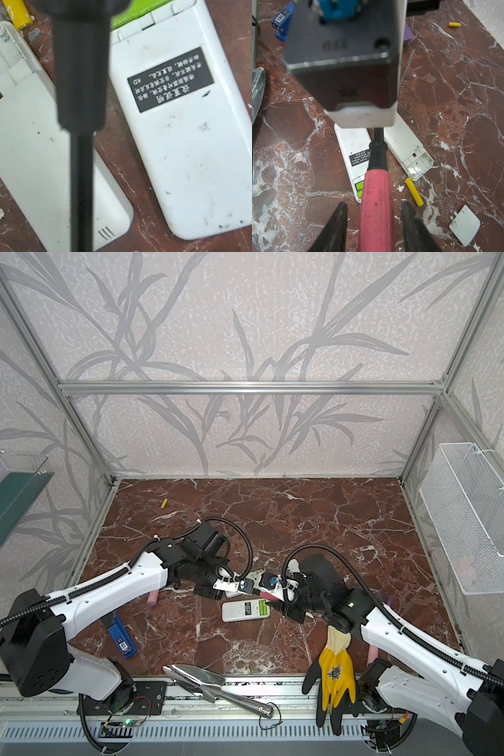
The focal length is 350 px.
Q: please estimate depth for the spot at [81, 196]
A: ~0.064 m
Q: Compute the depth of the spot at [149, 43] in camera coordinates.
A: ~0.168 m
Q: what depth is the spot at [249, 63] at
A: ~0.180 m
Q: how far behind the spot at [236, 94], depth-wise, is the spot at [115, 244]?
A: ~0.042 m
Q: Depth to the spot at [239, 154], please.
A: ~0.170 m
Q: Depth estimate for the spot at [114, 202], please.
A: ~0.189 m
